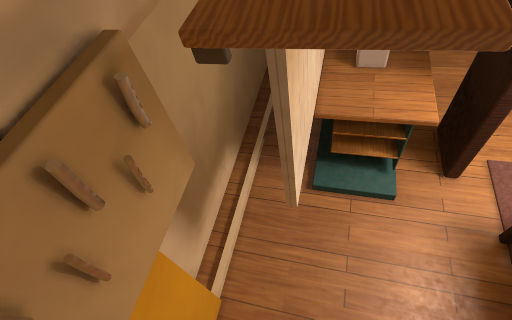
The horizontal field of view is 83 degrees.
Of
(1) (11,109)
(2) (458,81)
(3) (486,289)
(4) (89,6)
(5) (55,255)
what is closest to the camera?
(1) (11,109)

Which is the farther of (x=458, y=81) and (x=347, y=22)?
(x=458, y=81)

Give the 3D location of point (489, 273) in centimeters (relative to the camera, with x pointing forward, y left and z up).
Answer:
(213.5, -172.2, -83.7)

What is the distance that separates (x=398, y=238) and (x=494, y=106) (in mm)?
1172

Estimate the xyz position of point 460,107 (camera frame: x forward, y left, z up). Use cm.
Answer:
(240.6, -170.0, 43.6)

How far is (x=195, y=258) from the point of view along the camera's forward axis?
93.73 inches

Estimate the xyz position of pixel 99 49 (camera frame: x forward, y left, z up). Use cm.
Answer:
(79.6, 43.0, 30.4)

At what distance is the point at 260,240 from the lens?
99.90 inches

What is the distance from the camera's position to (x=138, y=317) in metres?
1.239

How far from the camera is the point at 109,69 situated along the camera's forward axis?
0.820 m

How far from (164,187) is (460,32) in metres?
1.033

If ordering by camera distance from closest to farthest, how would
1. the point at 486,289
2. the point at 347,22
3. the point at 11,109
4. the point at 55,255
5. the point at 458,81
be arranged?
the point at 347,22, the point at 11,109, the point at 55,255, the point at 486,289, the point at 458,81

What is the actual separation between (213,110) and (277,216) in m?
1.104

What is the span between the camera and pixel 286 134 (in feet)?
3.761

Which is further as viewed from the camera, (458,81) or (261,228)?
(458,81)

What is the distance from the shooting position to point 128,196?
37.68 inches

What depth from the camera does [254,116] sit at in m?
3.429

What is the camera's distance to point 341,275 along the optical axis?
7.466ft

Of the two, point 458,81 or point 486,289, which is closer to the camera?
point 486,289

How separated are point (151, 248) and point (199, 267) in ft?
4.854

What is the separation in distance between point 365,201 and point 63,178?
243.6 centimetres

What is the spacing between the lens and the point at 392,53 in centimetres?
230.9

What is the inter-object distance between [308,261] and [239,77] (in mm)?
1856
